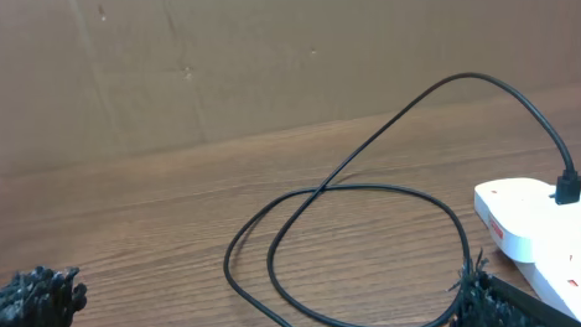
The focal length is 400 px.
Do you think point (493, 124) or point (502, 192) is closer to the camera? Point (502, 192)
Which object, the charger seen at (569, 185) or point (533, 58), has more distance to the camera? Point (533, 58)
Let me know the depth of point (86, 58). 596mm
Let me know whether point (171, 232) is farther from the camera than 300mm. Yes
